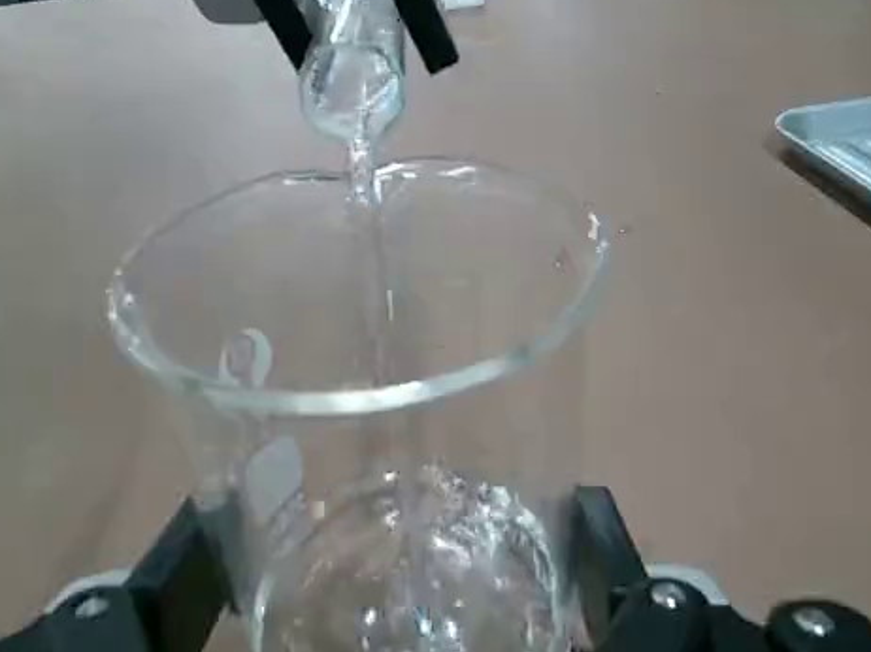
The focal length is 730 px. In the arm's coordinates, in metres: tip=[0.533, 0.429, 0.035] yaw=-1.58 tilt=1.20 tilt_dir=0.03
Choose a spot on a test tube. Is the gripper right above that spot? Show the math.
Test tube: pixel (353, 76)
Spot straight below the gripper: (425, 601)
Offset right in the picture ≈ -0.007 m
Offset up in the picture ≈ 0.062 m
Picture right, in the arm's axes = (cos(yaw), sin(yaw)) = (cos(-1.58), sin(-1.58)) = (-0.009, -1.000)
Picture up, in the arm's axes = (-sin(yaw), cos(yaw)) = (1.000, -0.009)
Move = offset right × picture right + offset up × picture up = -0.007 × (-0.009, -1.000) + 0.062 × (1.000, -0.009) = (0.062, 0.006) m
New position = tip + move = (0.533, 0.429) + (0.062, 0.006) = (0.595, 0.435) m
Distance to move = √(0.062² + 0.006²) = 0.062 m
Lined up (within 0.02 m)? 0.062 ≥ 0.02, so no
